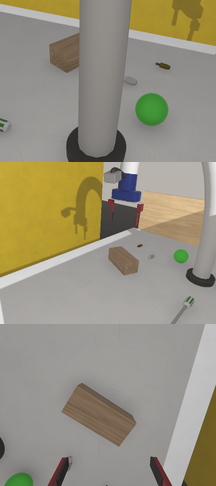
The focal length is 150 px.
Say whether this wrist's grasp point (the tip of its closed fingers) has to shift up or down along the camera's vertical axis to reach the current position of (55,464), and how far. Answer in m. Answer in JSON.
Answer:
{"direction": "down", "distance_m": 0.078}

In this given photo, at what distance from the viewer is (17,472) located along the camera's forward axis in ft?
1.15

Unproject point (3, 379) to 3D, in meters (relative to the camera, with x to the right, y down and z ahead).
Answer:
(-0.209, -0.052, 0.296)

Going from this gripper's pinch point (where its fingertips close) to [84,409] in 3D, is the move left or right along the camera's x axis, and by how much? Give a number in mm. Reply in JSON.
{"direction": "left", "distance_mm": 43}

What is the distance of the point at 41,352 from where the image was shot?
0.931ft

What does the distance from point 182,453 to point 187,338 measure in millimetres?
243

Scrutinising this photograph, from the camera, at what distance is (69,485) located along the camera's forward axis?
0.36 metres

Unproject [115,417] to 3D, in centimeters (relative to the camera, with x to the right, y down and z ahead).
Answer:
(1.4, 2.2, 26.5)

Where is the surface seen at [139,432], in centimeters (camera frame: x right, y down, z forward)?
(7.0, 6.1, 32.4)

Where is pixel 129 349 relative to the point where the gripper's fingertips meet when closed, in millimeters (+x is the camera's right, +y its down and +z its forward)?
(39, -165, 124)

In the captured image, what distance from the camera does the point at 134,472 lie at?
349 mm

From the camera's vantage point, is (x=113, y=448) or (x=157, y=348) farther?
(x=113, y=448)

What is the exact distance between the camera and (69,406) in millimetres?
260

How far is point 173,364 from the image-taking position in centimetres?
28.9

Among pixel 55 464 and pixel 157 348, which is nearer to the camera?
pixel 157 348

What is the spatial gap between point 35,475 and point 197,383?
1.360 ft

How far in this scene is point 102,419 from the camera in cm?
26.6

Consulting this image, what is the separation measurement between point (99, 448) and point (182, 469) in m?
0.20

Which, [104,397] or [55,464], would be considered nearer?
[104,397]

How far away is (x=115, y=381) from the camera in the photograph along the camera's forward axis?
0.30m

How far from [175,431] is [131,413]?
0.348 feet

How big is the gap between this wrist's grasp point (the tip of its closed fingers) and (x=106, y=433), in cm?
11.6

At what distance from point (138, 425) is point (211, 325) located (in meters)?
0.23

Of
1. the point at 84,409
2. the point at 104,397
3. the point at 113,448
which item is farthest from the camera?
the point at 113,448

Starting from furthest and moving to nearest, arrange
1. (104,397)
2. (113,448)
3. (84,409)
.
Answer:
(113,448), (104,397), (84,409)

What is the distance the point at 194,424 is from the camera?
319mm

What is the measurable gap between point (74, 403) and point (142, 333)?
7.08 inches
